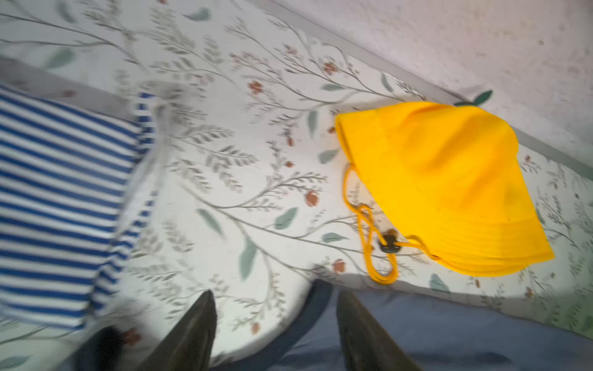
What is the vector from the point where the gripper's fingertips close together to the yellow hat? Camera axes: x right, y down, z forward. Unit: m.
(0.164, -0.080, 0.129)

